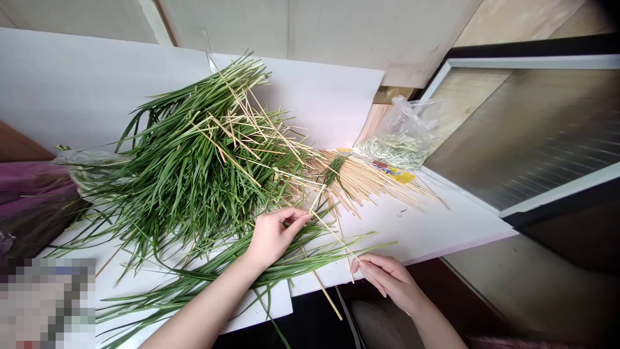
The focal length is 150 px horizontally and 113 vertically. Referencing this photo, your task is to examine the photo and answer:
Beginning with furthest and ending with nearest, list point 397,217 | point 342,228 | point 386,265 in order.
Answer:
1. point 397,217
2. point 342,228
3. point 386,265

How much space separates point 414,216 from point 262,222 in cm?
39.4

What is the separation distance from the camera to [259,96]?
502 mm

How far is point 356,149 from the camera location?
0.72m

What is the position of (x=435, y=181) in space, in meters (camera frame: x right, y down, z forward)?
(0.461, 0.021, 0.540)

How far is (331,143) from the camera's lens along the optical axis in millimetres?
759

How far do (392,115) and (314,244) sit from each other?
0.58 meters

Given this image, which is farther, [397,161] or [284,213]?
[397,161]

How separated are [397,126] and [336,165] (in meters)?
0.27

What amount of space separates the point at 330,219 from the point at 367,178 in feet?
0.80

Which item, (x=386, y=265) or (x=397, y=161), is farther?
(x=397, y=161)

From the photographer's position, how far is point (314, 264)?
0.25 m

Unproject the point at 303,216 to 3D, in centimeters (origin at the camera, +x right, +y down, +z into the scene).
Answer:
(-0.1, 8.9, 26.2)

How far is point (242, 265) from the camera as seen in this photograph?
0.21 metres

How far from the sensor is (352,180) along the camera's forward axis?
0.50 metres

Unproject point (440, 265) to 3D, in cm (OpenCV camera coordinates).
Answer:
(129.4, 110.9, 146.4)

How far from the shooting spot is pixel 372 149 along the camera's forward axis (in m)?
0.63

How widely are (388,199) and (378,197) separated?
0.090ft

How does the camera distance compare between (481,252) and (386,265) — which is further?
(481,252)

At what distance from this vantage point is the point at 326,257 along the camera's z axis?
252 mm

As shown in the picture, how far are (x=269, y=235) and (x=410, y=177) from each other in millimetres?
544

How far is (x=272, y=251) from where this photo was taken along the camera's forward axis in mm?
213

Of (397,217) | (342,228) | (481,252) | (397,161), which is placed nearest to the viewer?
(342,228)
